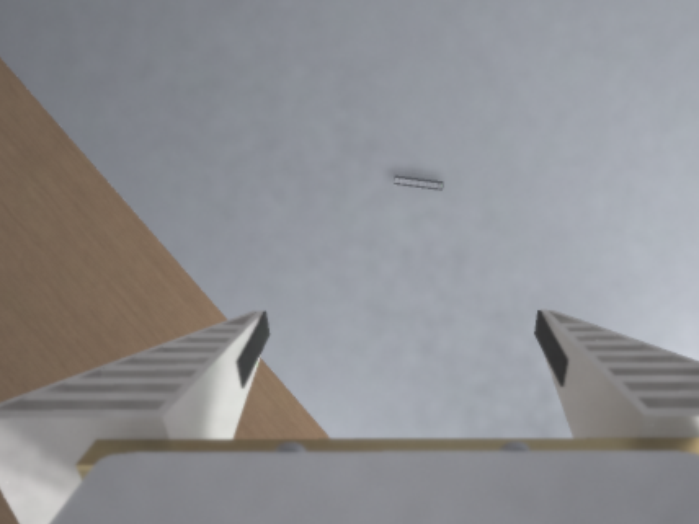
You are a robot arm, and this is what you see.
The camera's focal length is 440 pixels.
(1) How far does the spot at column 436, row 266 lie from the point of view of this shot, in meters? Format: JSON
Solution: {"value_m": 0.286}
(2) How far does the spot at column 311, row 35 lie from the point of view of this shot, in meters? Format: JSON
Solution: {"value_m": 0.288}
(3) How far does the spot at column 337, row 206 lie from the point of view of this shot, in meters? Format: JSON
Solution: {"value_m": 0.305}
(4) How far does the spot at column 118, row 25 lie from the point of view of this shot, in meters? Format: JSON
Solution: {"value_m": 0.341}
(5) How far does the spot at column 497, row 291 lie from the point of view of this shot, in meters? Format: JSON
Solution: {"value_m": 0.274}
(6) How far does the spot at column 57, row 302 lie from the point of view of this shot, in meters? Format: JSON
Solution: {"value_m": 1.738}
